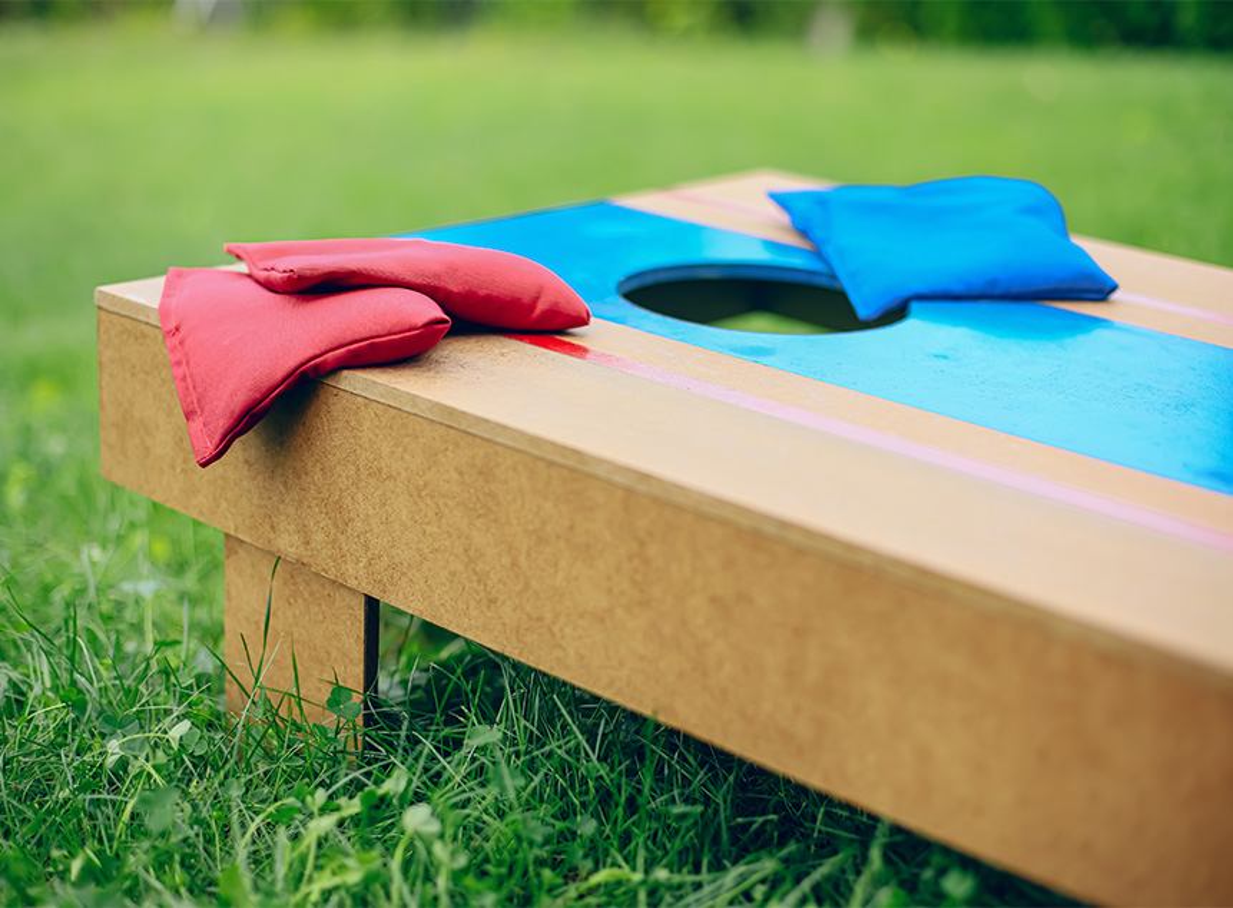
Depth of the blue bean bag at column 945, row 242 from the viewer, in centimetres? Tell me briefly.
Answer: Somewhere near 90.8 cm.
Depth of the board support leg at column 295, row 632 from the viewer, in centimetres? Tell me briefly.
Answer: Somewhere near 81.0 cm.
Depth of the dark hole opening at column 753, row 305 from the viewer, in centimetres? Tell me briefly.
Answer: Somewhere near 110.4 cm.
